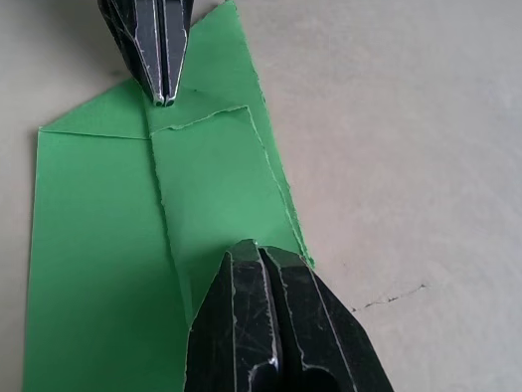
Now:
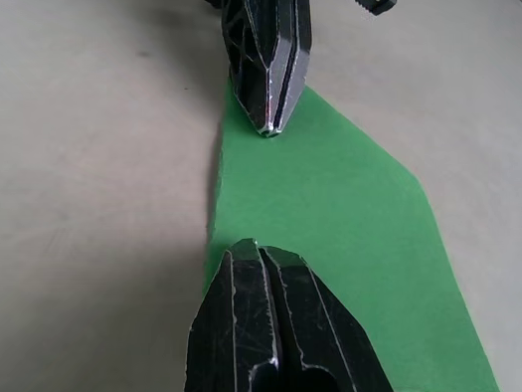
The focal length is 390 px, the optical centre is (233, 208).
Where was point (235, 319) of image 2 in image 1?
on the gripper
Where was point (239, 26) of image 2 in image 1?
moved
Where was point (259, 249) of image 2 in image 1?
on the gripper
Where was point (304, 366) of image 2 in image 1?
on the gripper
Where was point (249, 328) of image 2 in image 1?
on the gripper
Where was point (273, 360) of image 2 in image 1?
on the gripper
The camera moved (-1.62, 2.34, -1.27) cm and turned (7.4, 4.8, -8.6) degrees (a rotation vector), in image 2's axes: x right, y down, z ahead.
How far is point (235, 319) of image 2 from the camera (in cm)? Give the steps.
Match in image 1: it moves with the camera, so can't triangulate
Depth ≈ 6.2 cm
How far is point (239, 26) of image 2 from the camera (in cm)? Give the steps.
Match in image 1: it moved, so can't triangulate
Depth ≈ 13.4 cm
